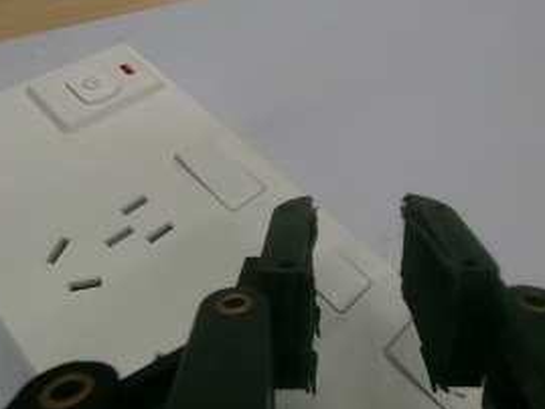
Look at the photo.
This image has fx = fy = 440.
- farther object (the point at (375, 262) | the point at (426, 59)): the point at (426, 59)
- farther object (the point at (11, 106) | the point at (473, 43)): the point at (473, 43)
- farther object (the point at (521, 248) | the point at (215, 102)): the point at (215, 102)
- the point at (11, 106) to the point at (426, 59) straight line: 19 cm
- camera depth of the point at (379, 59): 22 cm
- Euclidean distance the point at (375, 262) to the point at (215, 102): 11 cm
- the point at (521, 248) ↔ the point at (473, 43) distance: 13 cm
